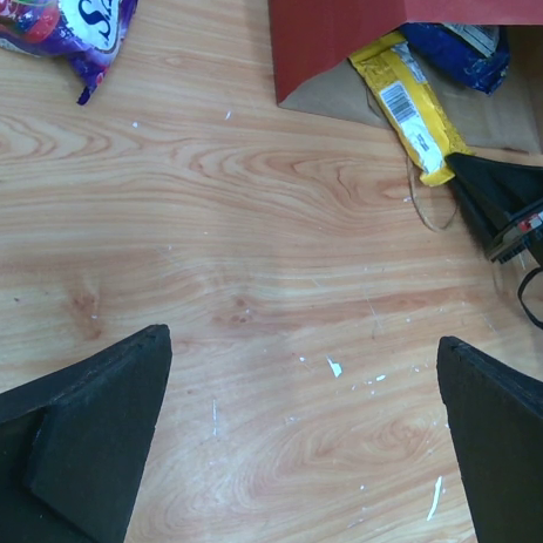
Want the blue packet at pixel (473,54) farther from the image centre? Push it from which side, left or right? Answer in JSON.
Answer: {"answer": "left"}
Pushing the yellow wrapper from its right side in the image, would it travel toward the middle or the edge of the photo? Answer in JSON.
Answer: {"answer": "the middle"}
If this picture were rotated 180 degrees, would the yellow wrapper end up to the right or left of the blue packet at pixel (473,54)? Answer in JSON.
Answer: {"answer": "right"}
